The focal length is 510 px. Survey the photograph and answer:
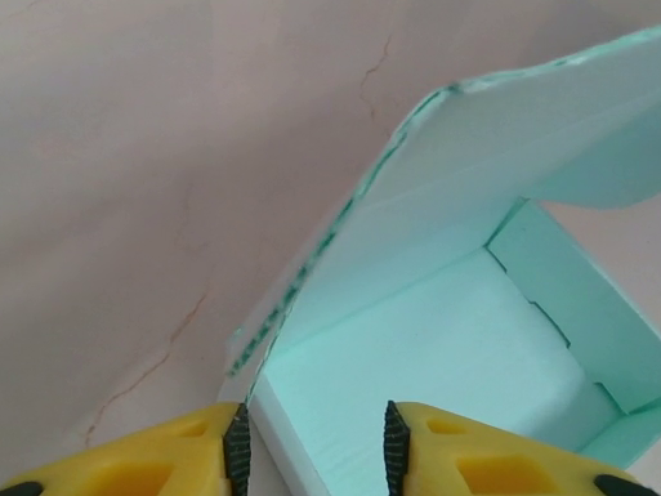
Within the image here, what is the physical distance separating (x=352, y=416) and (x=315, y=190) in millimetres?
116

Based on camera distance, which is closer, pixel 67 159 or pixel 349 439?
pixel 349 439

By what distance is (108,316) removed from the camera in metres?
0.21

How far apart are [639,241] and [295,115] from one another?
0.688 feet

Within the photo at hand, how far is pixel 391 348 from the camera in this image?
22.6 cm

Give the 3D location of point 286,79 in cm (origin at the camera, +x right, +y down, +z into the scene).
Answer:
(-2.7, -10.3, 30.7)

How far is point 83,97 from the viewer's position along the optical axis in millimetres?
267

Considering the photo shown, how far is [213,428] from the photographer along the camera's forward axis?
79mm

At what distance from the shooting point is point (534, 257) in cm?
24.0

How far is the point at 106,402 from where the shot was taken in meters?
0.19

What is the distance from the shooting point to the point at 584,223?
293 millimetres

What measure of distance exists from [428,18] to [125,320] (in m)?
0.30

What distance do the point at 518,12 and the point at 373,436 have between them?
354 mm

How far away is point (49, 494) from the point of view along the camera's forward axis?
2.37 inches

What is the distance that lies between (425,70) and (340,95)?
7.0 centimetres

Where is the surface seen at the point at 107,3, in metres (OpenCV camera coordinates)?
(-0.142, -0.155, 0.311)

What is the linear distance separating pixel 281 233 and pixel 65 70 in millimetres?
158

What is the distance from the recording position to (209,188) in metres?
0.25

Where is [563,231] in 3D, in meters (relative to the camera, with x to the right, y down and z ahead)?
(0.102, -0.007, 0.225)

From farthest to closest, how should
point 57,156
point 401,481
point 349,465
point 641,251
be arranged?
1. point 641,251
2. point 57,156
3. point 349,465
4. point 401,481

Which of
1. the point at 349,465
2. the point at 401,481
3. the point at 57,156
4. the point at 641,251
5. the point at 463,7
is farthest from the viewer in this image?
the point at 463,7

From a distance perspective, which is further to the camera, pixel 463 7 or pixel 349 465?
pixel 463 7

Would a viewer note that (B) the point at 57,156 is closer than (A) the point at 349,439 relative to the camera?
No
